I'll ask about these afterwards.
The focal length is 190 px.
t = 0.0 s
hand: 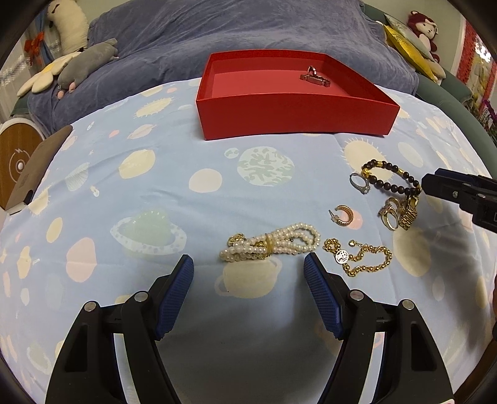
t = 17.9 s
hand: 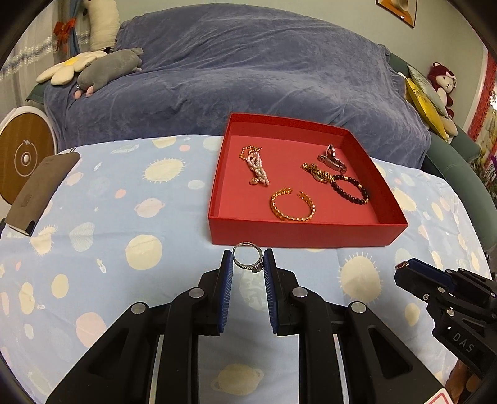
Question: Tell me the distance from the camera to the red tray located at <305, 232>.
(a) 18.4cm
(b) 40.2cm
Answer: a

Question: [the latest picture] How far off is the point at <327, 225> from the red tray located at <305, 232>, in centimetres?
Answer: 2.2cm.

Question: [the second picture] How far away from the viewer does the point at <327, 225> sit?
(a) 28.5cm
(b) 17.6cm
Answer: b

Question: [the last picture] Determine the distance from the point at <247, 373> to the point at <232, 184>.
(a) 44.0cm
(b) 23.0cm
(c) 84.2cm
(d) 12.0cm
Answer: b

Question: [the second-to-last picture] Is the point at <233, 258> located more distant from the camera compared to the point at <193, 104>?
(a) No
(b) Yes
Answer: a

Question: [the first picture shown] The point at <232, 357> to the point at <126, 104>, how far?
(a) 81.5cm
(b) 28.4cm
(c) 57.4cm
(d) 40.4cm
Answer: d

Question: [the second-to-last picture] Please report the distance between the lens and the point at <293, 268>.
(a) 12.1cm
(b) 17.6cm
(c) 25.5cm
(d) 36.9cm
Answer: a

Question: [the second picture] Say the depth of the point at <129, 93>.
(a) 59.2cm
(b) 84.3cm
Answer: a

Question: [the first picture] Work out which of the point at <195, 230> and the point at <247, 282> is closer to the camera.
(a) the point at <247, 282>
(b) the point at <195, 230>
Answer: a

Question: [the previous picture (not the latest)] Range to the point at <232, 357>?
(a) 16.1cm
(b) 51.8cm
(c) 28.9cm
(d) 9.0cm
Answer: d

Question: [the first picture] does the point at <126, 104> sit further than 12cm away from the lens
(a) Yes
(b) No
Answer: a

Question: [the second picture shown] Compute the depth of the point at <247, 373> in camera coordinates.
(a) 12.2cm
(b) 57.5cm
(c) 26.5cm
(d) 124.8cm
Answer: a

